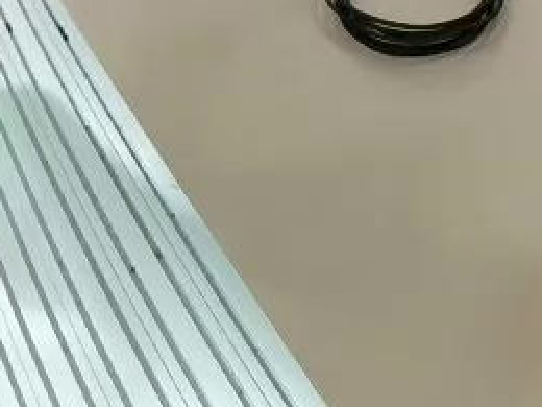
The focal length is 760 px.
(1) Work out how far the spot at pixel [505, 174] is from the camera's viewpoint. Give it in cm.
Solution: The depth is 51.0 centimetres.
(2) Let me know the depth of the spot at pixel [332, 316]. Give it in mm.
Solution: The depth is 480 millimetres.
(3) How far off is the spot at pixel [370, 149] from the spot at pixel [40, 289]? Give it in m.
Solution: Just about 0.369 metres.
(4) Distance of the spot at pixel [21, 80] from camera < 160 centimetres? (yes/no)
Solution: Yes
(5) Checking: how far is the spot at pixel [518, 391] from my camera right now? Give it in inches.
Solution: Somewhere near 16.7 inches.
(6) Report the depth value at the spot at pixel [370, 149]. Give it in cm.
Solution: Approximately 54.7 centimetres.
